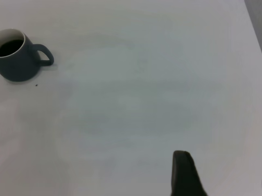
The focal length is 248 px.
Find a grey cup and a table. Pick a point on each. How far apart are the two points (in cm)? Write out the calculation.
Grey cup: at (18, 56), depth ≈ 50.5 cm
Table: at (143, 102), depth ≈ 54.3 cm
Difference in the image plane ≈ 27.1 cm
Depth difference = 54.3 − 50.5 = 3.8 cm
Distance = √(difference in the image plane² + depth difference²) = √(27.1² + 3.8²) = 27.4 cm
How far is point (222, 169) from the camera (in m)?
0.47
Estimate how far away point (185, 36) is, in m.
0.63
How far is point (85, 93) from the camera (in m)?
0.55
